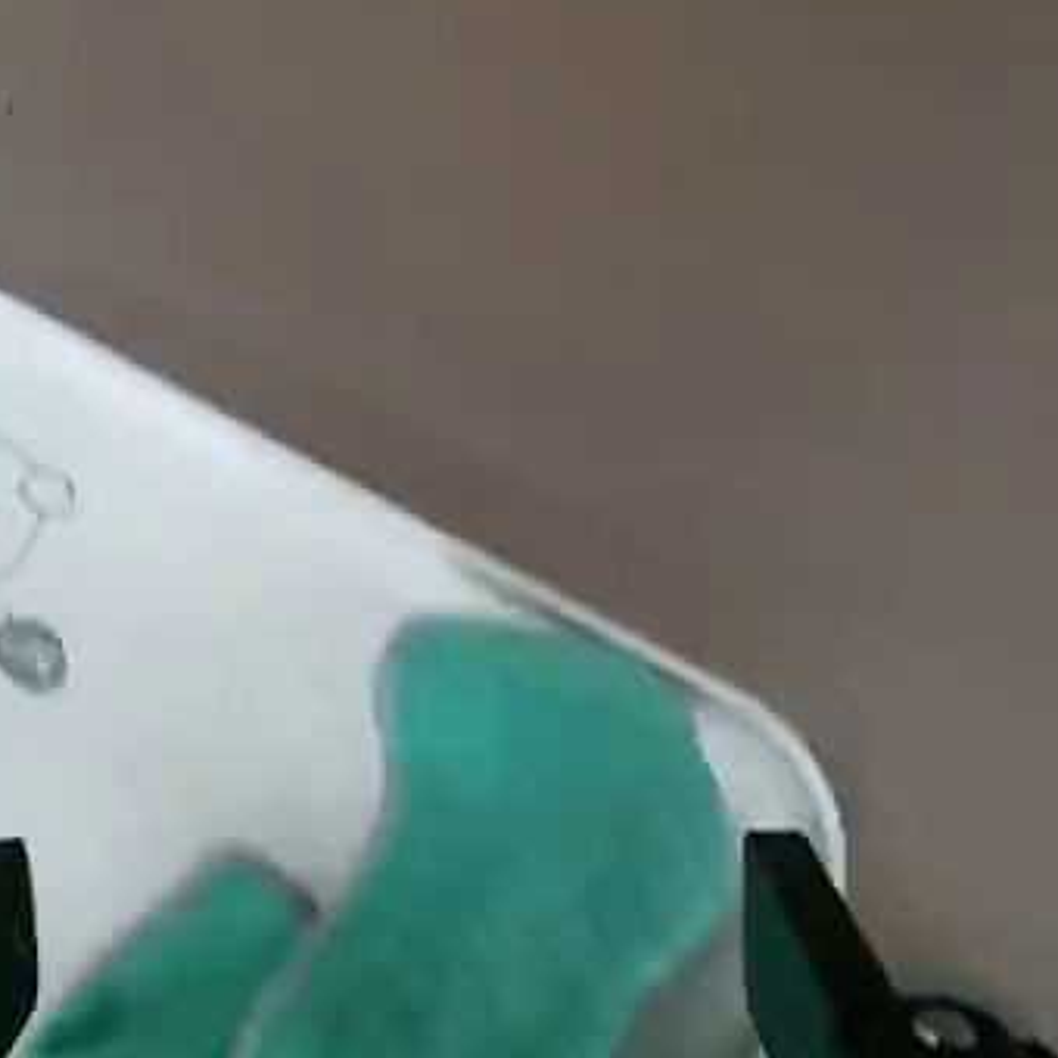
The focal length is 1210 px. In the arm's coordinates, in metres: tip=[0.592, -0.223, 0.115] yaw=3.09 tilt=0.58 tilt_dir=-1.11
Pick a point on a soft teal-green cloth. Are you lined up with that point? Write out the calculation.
Soft teal-green cloth: at (555, 851)
Going straight down, the gripper lands at: (554, 860)
Error right in the picture ≈ 0.001 m
Error up in the picture ≈ 0.002 m
Picture right, in the arm's axes = (cos(yaw), sin(yaw)) = (cos(3.09), sin(3.09)) = (-0.999, 0.052)
Picture up, in the arm's axes = (-sin(yaw), cos(yaw)) = (-0.052, -0.999)
Move = error right × picture right + error up × picture up = 0.001 × (-0.999, 0.052) + 0.002 × (-0.052, -0.999) = (-0.001, -0.002) m
New position = tip + move = (0.592, -0.223) + (-0.001, -0.002) = (0.591, -0.225) m
Length of the move = √((-0.001)² + (-0.002)²) = 0.002 m
Lined up (within 0.02 m)? 0.002 < 0.02, so yes
